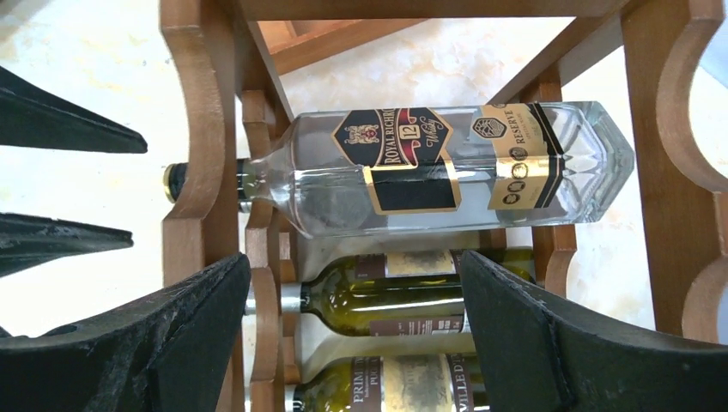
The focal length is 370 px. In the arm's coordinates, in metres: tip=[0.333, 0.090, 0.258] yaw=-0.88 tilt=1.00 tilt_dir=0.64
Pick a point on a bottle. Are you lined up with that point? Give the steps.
Bottle: pixel (418, 169)
Going straight down, the gripper lands at: (342, 258)
Gap right in the picture ≈ 0.037 m
Gap up in the picture ≈ 0.048 m
Picture right, in the arm's axes = (cos(yaw), sin(yaw)) = (cos(-0.88), sin(-0.88)) = (0.637, -0.771)
Picture up, in the arm's axes = (-sin(yaw), cos(yaw)) = (0.771, 0.637)
Move = gap right · picture right + gap up · picture up = 0.037 · (0.637, -0.771) + 0.048 · (0.771, 0.637) = (0.061, 0.002) m
New position = tip + move = (0.333, 0.090) + (0.061, 0.002) = (0.394, 0.092) m
Length of the move = √(0.061² + 0.002²) = 0.061 m
Lined up (within 0.02 m)? 0.061 ≥ 0.02, so no
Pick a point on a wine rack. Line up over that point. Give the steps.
Wine rack: pixel (213, 34)
Going straight down, the gripper lands at: (342, 258)
Gap right in the picture ≈ -0.056 m
Gap up in the picture ≈ 0.088 m
Picture right, in the arm's axes = (cos(yaw), sin(yaw)) = (cos(-0.88), sin(-0.88)) = (0.637, -0.771)
Picture up, in the arm's axes = (-sin(yaw), cos(yaw)) = (0.771, 0.637)
Move = gap right · picture right + gap up · picture up = -0.056 · (0.637, -0.771) + 0.088 · (0.771, 0.637) = (0.032, 0.099) m
New position = tip + move = (0.333, 0.090) + (0.032, 0.099) = (0.365, 0.189) m
Length of the move = √(0.032² + 0.099²) = 0.104 m
Already lined up (within 0.02 m)? 0.104 ≥ 0.02, so no
